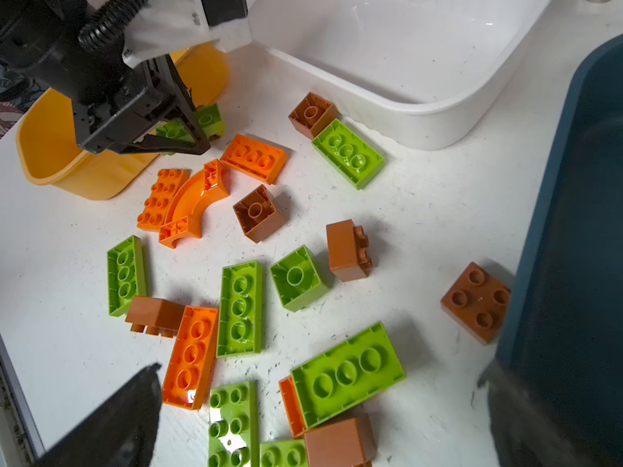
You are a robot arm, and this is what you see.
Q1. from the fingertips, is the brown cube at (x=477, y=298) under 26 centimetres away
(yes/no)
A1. Yes.

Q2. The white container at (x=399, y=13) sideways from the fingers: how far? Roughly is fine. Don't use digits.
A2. Right by eight centimetres.

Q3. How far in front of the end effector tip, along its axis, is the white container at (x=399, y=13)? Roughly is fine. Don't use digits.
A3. Thirty-two centimetres.

